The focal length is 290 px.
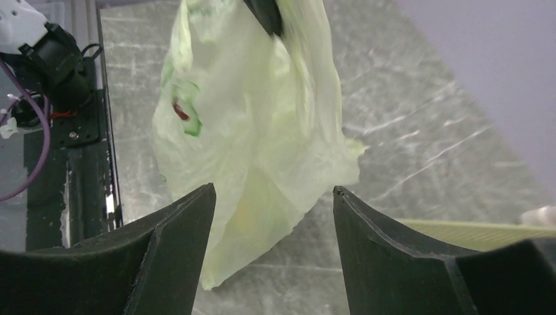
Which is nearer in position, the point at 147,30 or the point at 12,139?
the point at 12,139

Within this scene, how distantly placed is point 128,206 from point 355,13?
2.150 feet

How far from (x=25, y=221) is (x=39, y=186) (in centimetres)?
5.4

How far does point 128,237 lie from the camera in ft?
0.26

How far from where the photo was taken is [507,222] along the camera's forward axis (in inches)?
18.87

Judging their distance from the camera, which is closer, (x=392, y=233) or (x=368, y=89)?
(x=392, y=233)

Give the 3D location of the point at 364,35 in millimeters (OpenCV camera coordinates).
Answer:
(192, -285, 666)

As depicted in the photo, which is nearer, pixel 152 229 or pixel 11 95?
pixel 152 229

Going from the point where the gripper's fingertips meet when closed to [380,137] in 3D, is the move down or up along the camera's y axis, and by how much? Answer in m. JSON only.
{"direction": "up", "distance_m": 0.054}

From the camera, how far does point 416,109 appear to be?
577mm

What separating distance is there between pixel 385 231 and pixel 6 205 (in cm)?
56.2

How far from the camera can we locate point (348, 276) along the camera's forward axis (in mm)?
114

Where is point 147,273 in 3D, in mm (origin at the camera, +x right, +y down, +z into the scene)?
(-37, 32, 78)

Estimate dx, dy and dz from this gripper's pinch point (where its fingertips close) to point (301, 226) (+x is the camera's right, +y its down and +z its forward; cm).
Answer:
(3.4, 9.2, 29.8)

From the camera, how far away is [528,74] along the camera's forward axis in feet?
1.62

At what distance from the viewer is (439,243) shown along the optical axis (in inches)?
3.00

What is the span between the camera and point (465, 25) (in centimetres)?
57.8

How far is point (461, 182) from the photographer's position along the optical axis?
1.667 ft

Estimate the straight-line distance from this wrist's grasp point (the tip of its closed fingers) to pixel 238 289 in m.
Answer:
0.31

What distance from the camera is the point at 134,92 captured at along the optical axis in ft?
1.77

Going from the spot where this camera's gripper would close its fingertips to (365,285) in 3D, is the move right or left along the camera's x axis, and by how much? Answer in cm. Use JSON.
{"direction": "right", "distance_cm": 3.2}

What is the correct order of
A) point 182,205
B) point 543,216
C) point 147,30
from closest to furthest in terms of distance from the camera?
point 182,205 → point 543,216 → point 147,30

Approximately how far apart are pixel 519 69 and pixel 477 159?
174 mm

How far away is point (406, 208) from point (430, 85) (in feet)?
0.97

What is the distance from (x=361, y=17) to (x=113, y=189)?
0.66 meters

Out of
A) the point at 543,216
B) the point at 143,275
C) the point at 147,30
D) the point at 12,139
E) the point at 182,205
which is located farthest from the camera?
the point at 147,30

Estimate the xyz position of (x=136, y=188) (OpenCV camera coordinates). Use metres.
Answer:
(-0.236, 0.052, 0.455)
